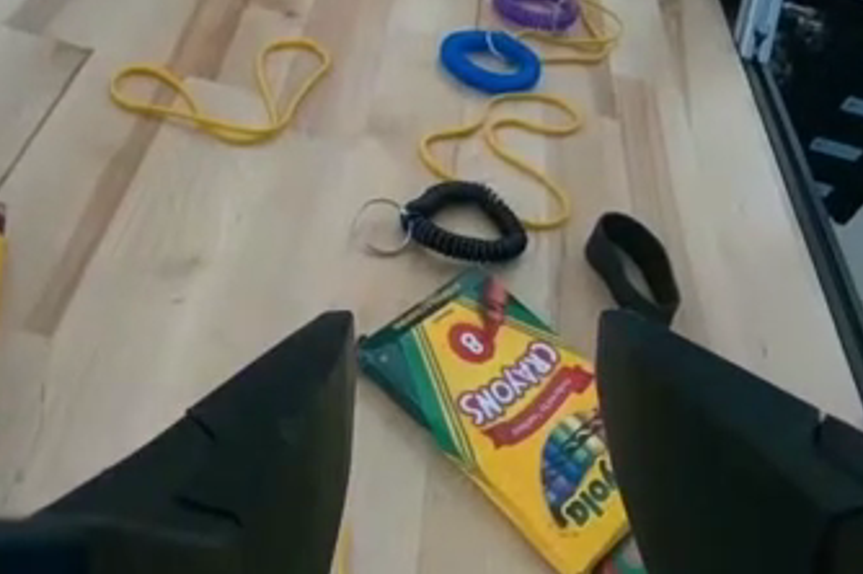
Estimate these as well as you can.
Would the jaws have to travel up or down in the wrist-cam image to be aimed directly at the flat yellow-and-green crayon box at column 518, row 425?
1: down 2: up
1
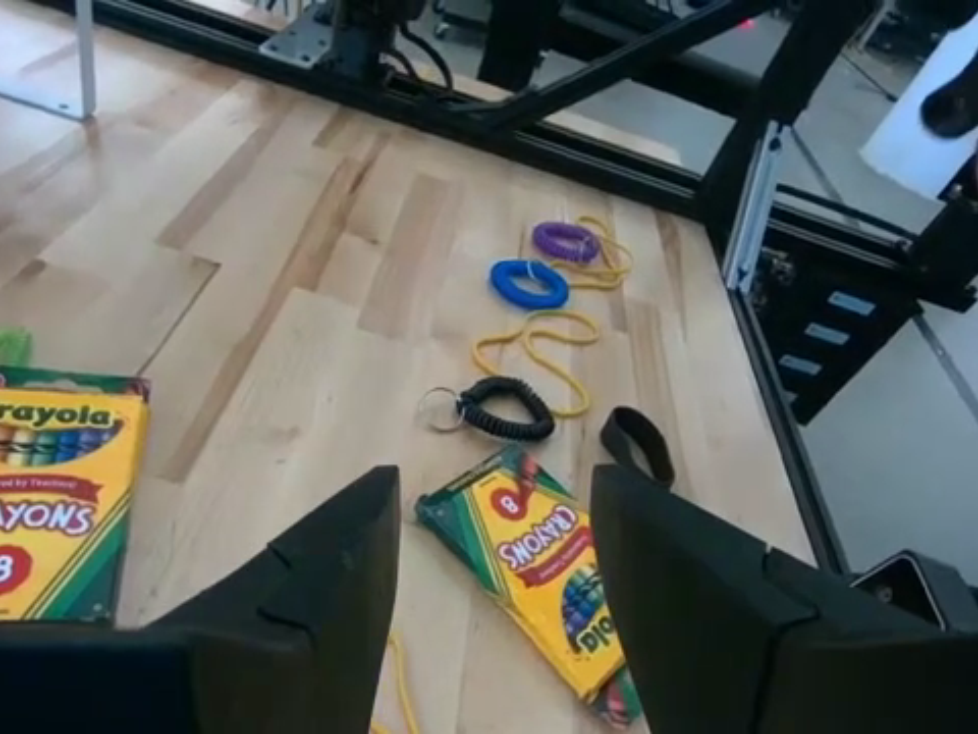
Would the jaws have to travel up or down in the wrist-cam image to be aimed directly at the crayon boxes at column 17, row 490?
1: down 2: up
1
